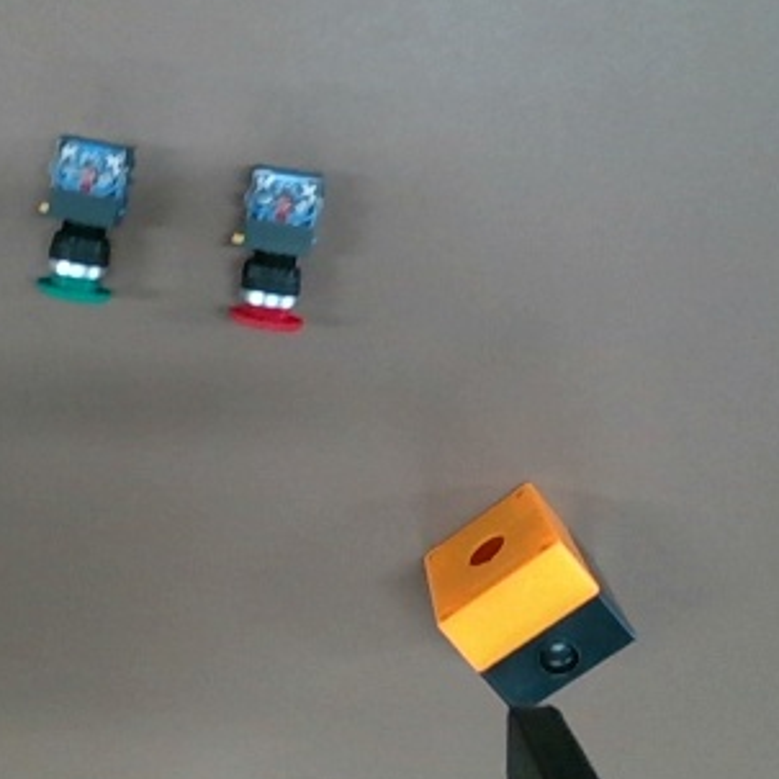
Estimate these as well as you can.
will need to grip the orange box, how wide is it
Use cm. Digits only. 7.8
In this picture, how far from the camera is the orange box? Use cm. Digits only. 47.1
